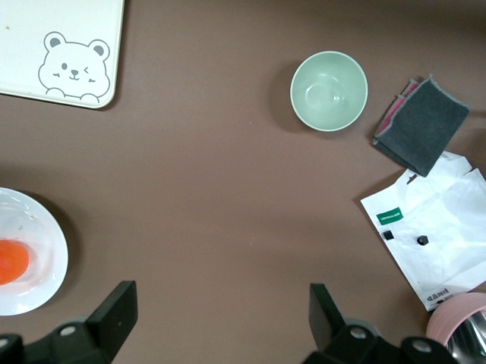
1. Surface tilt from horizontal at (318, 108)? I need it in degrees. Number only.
7
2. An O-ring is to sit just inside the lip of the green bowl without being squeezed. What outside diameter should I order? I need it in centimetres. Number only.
10.8
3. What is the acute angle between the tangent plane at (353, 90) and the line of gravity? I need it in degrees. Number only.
31
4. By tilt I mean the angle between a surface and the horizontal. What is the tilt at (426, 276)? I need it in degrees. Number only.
3
